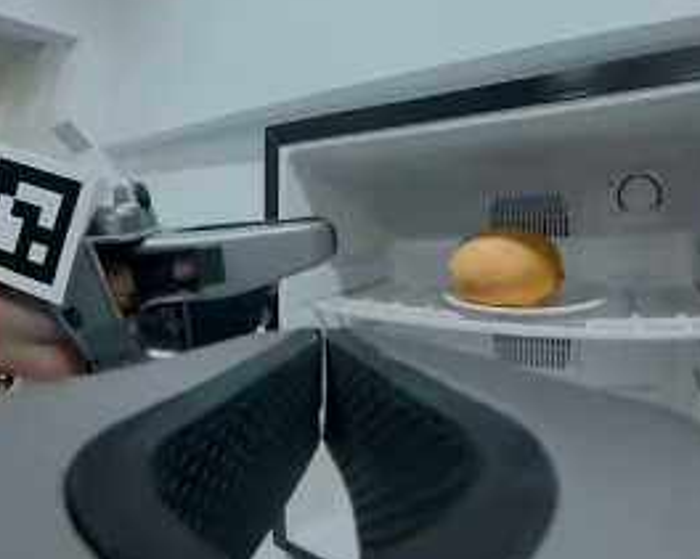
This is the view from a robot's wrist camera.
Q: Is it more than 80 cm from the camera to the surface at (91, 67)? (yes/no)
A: yes
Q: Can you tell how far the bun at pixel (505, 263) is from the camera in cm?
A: 32.3 cm
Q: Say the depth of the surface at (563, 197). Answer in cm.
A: 43.1 cm
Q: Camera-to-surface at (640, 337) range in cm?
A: 27.7 cm
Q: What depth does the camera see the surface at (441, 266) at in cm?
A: 52.4 cm
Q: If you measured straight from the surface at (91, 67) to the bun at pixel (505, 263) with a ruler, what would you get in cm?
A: 258.9 cm
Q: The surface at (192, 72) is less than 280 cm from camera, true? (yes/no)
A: yes
